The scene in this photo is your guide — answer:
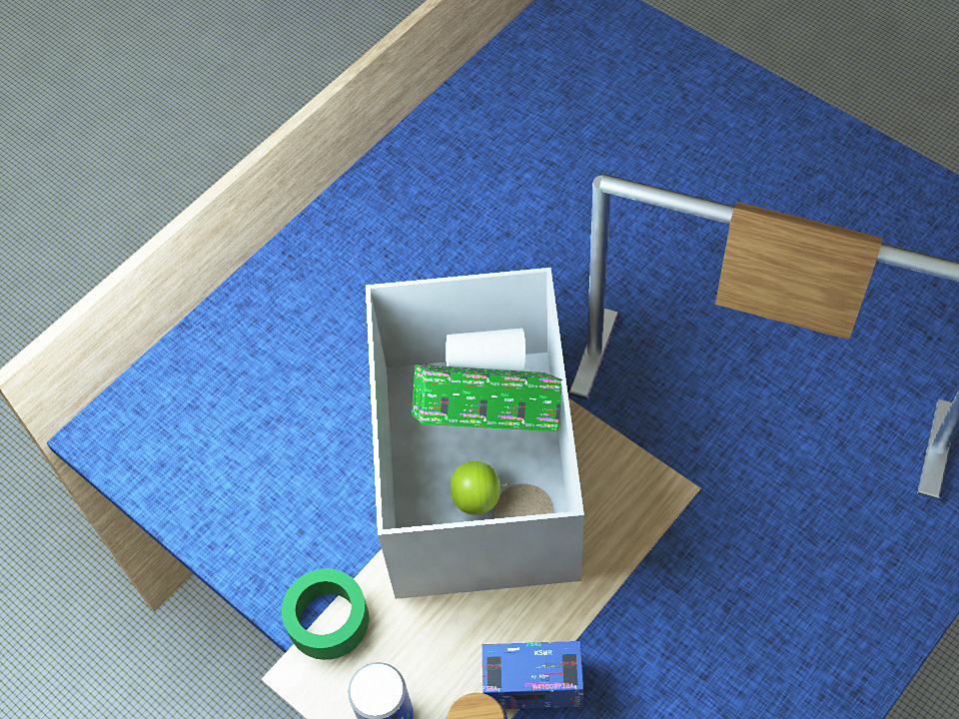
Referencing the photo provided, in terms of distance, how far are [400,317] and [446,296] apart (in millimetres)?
82

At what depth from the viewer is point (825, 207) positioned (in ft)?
7.330

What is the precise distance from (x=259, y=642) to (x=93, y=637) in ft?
1.054

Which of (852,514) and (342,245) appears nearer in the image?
(852,514)

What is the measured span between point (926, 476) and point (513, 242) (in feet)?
2.394

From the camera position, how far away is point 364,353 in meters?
2.133

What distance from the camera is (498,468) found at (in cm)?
201.4

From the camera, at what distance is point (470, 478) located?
192.4 cm

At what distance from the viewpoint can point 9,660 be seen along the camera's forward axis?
8.622 feet

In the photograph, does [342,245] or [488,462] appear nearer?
[488,462]

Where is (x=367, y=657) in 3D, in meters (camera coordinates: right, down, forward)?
(-0.153, 0.406, 1.880)

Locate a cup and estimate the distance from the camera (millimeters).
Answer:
(487,350), 1907 millimeters

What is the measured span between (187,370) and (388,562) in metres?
0.524

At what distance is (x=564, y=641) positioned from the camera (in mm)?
1802

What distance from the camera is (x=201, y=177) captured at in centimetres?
321.3

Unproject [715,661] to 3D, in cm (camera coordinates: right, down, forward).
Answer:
(31.7, 40.6, 185.6)

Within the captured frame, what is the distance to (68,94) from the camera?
336.7 cm

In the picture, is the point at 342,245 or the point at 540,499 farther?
the point at 342,245
